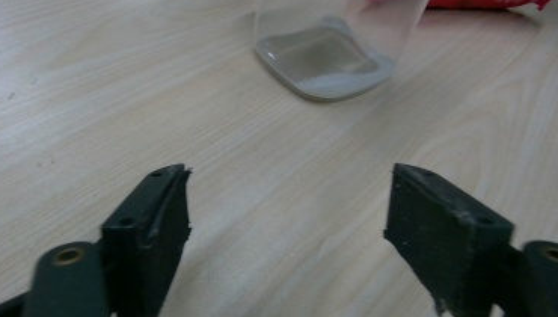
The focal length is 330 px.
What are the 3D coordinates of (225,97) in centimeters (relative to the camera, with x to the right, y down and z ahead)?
(-2.8, -3.2, 16.8)

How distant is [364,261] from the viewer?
123 millimetres

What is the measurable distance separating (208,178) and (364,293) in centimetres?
7.3

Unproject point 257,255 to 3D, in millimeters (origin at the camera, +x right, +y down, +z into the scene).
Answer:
(-8, 35, 118)

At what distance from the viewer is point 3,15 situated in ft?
0.613

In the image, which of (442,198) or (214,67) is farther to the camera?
(214,67)

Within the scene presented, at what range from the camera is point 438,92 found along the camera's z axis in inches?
7.77

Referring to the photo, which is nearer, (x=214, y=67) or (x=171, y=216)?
(x=171, y=216)

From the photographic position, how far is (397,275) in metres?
0.121

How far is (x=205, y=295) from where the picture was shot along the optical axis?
0.106 m

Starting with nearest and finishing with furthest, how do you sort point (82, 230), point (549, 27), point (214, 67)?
1. point (82, 230)
2. point (214, 67)
3. point (549, 27)

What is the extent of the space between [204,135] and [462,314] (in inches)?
4.60

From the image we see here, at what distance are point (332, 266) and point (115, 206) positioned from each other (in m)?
0.084

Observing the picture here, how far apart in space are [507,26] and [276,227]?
0.263 meters

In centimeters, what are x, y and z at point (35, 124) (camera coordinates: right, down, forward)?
(-10.8, -1.5, 13.9)

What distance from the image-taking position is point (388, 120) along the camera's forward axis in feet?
0.575

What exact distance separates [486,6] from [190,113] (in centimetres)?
25.6

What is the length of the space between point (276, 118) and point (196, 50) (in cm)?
7.0

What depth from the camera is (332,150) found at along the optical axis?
0.156 metres

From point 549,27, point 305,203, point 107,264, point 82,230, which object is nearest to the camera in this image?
point 107,264

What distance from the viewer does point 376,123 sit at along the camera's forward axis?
172 mm

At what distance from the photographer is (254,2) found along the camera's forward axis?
237mm

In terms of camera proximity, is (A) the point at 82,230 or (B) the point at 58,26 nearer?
(A) the point at 82,230
